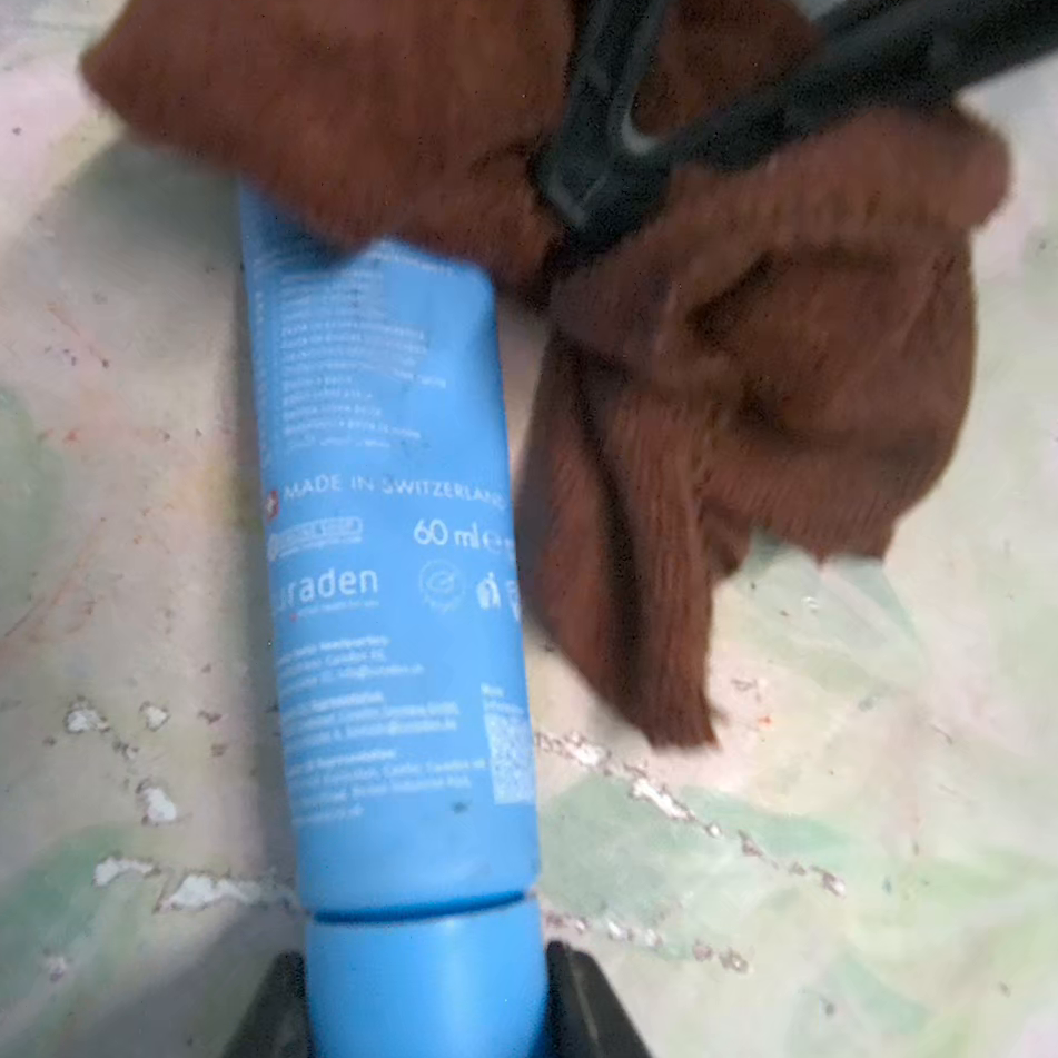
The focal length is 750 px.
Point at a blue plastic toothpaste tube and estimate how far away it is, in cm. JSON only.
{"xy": [376, 330], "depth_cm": 9.5}
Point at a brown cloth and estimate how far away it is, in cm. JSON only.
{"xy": [338, 42], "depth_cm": 8.8}
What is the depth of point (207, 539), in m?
0.11
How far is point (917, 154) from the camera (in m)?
0.09
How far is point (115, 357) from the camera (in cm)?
11.8
